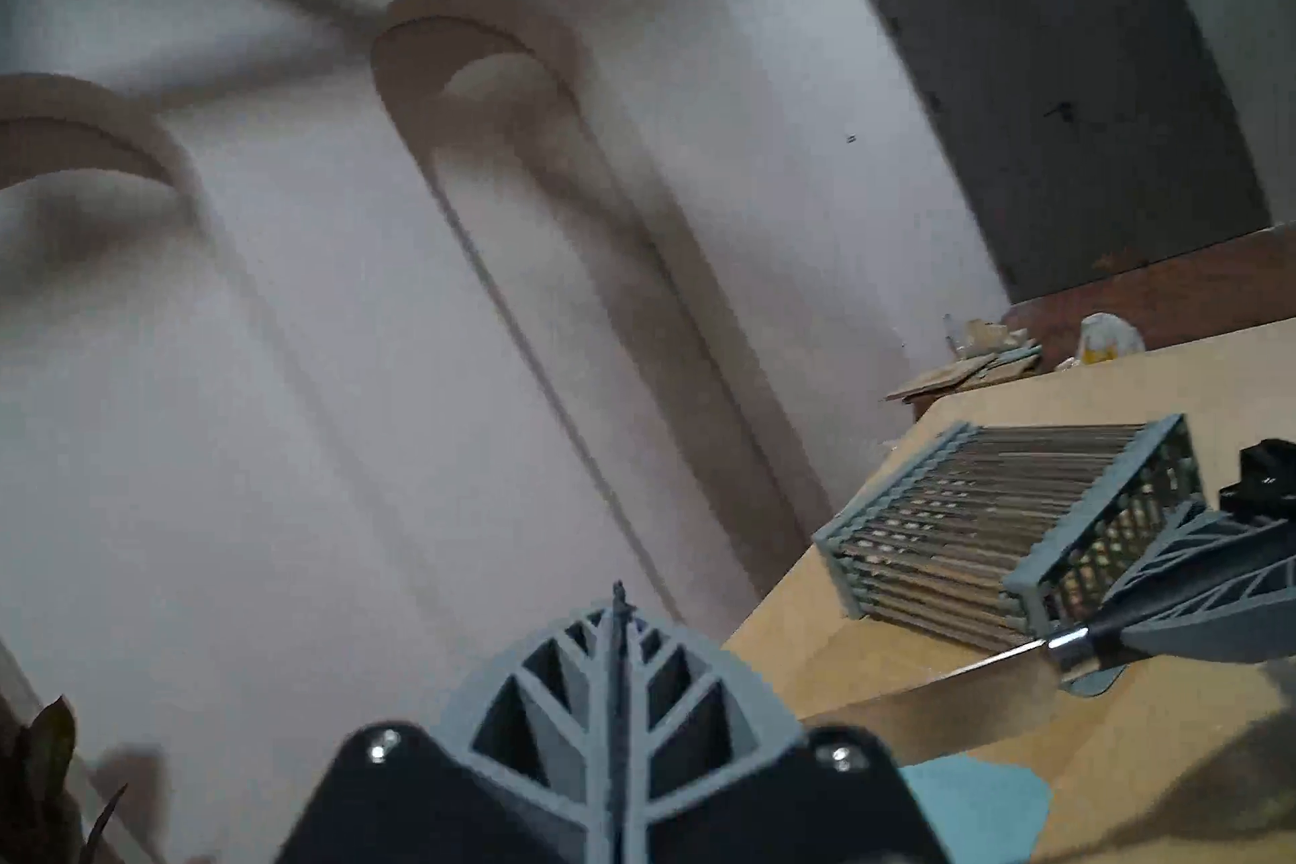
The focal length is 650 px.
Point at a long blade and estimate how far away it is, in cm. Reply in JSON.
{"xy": [980, 666], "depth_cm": 23.1}
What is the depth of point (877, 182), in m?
3.333
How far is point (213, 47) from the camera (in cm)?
134.0
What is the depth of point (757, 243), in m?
2.322
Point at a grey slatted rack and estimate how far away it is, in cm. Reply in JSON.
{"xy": [1011, 524], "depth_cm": 45.2}
